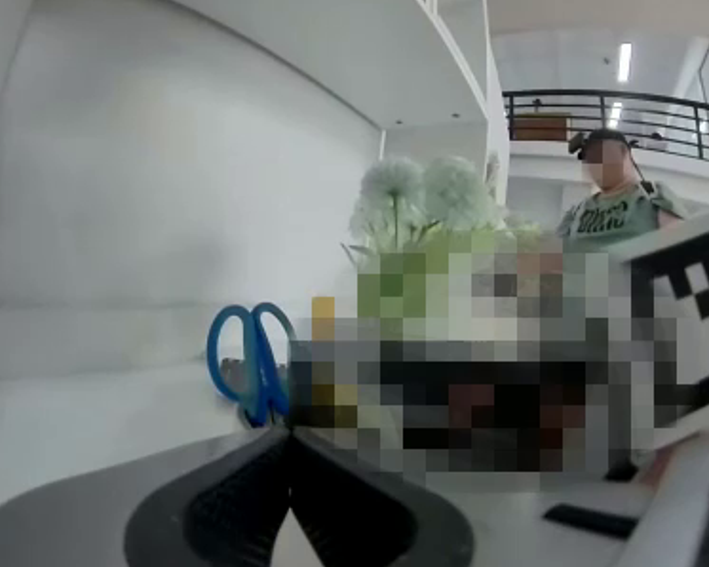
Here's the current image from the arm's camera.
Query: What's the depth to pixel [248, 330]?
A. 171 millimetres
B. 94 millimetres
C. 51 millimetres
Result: A
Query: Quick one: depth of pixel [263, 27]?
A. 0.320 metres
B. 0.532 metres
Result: A
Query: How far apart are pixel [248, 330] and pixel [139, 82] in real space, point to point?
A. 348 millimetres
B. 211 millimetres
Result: A
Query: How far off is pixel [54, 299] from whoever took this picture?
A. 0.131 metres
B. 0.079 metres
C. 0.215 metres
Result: C
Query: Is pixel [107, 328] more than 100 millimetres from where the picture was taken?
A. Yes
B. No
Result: A
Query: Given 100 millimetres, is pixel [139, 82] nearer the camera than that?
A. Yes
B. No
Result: B
